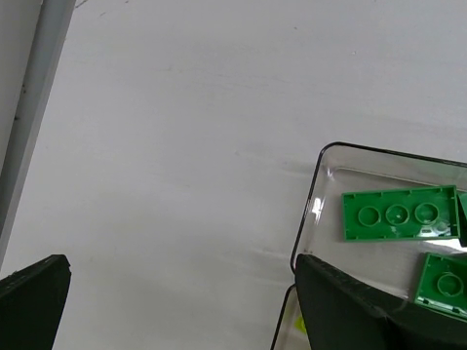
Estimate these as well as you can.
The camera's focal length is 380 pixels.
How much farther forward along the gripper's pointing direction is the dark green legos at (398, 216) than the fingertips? 2.6 inches ahead.
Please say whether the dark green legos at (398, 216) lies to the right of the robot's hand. yep
